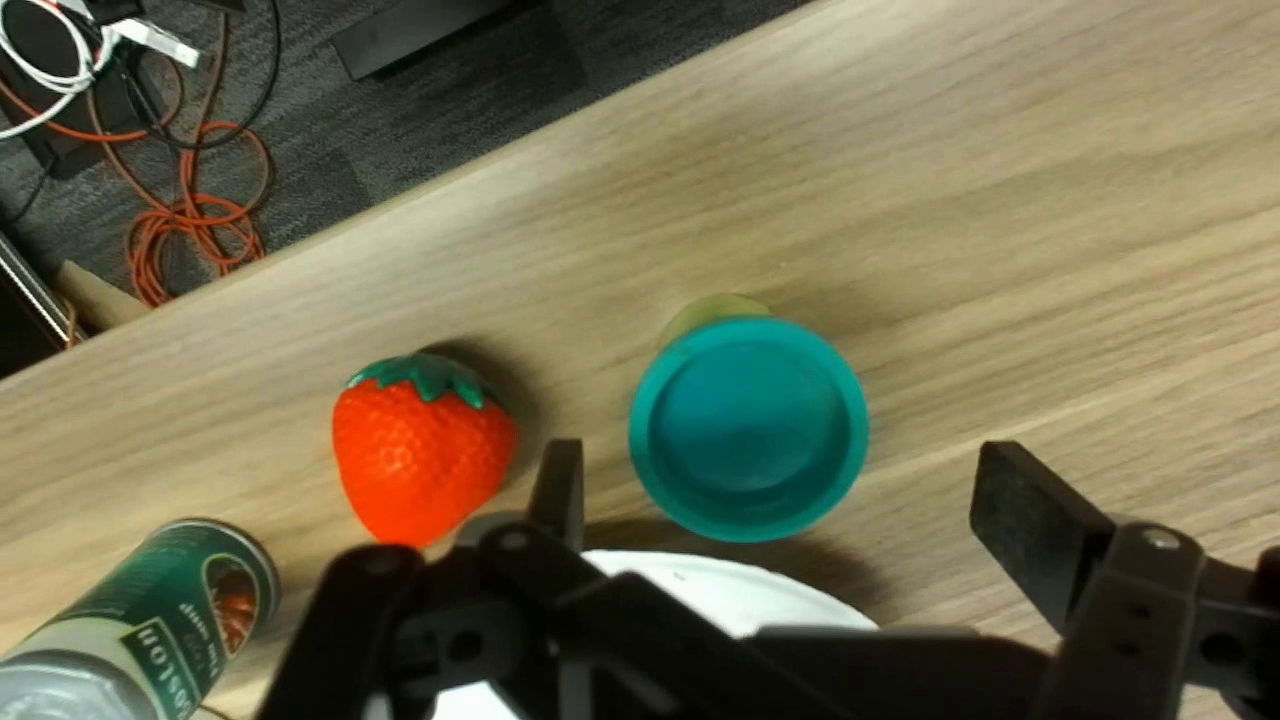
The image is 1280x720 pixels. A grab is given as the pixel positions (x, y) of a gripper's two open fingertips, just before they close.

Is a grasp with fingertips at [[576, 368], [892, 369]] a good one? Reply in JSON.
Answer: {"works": true}

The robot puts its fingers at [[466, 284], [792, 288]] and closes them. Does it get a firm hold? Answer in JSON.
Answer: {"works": false, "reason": "finger_hits_object"}

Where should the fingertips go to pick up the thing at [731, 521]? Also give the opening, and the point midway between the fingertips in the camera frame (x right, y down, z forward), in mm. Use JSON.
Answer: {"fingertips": [[595, 428], [877, 345]], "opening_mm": 73, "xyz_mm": [22, 6, 184]}

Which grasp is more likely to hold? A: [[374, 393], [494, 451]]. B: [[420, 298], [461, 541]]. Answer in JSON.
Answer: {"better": "B", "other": "too_narrow"}

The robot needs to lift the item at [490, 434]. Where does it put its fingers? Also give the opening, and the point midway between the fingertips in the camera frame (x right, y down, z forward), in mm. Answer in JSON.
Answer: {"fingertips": [[327, 349], [535, 489]], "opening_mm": 68, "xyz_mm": [-58, 16, 203]}

